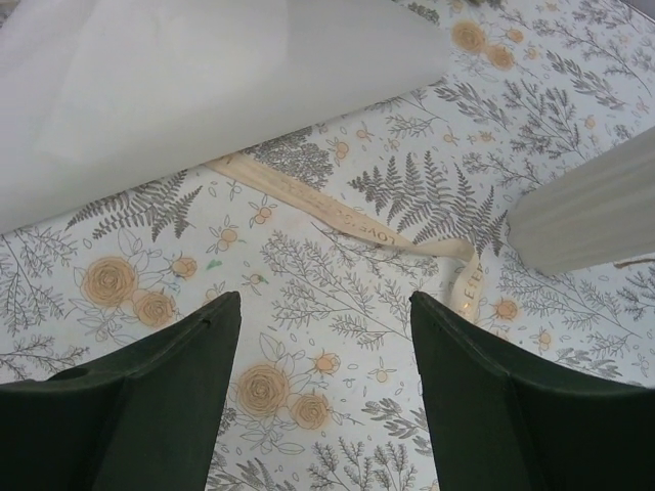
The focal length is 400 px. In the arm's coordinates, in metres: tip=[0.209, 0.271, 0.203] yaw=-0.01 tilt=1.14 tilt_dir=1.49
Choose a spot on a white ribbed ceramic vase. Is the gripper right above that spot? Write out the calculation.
White ribbed ceramic vase: at (590, 217)
Spot straight below the gripper: (290, 331)
Error right in the image ≈ 0.208 m
Error up in the image ≈ 0.078 m
Image right, in the arm's axes = (cos(yaw), sin(yaw)) = (cos(-0.01), sin(-0.01)) = (1.000, -0.010)
Image up, in the arm's axes = (-sin(yaw), cos(yaw)) = (0.010, 1.000)
Move = error right × image right + error up × image up = 0.208 × (1.000, -0.010) + 0.078 × (0.010, 1.000) = (0.209, 0.076) m
Target = tip + move = (0.209, 0.271) + (0.209, 0.076) = (0.418, 0.347) m
Distance to move = √(0.209² + 0.076²) = 0.222 m
Lined up (within 0.02 m)? 0.222 ≥ 0.02, so no
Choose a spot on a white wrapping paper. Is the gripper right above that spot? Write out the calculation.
White wrapping paper: at (126, 92)
Spot straight below the gripper: (290, 331)
Error right in the image ≈ -0.126 m
Error up in the image ≈ 0.162 m
Image right, in the arm's axes = (cos(yaw), sin(yaw)) = (cos(-0.01), sin(-0.01)) = (1.000, -0.010)
Image up, in the arm's axes = (-sin(yaw), cos(yaw)) = (0.010, 1.000)
Move = error right × image right + error up × image up = -0.126 × (1.000, -0.010) + 0.162 × (0.010, 1.000) = (-0.124, 0.163) m
Target = tip + move = (0.209, 0.271) + (-0.124, 0.163) = (0.085, 0.434) m
Distance to move = √((-0.124)² + 0.163²) = 0.205 m
Lined up (within 0.02 m)? 0.205 ≥ 0.02, so no
